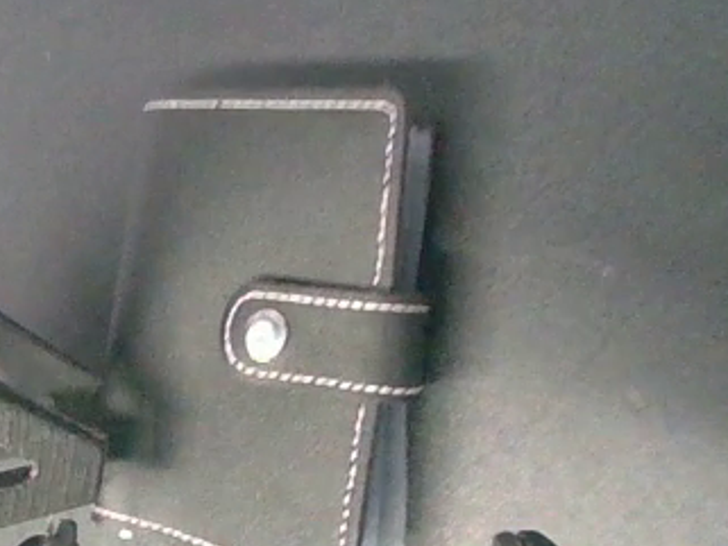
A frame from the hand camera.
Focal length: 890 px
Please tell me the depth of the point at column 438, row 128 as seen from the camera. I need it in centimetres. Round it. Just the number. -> 20
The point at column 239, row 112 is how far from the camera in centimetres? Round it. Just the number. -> 20
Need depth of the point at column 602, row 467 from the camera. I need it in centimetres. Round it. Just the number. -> 18
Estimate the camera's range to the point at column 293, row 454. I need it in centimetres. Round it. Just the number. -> 19
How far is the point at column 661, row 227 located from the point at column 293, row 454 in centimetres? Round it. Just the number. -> 8
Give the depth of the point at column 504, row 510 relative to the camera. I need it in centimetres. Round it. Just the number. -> 19
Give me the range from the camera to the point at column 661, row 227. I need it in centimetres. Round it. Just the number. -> 17
